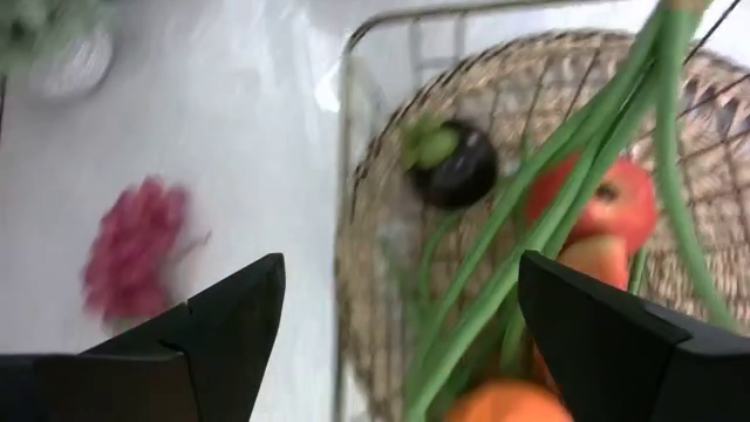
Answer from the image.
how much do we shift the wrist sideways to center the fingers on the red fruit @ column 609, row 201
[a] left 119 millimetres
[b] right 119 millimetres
[b]
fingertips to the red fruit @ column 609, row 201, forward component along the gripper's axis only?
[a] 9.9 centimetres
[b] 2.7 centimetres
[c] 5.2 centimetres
[a]
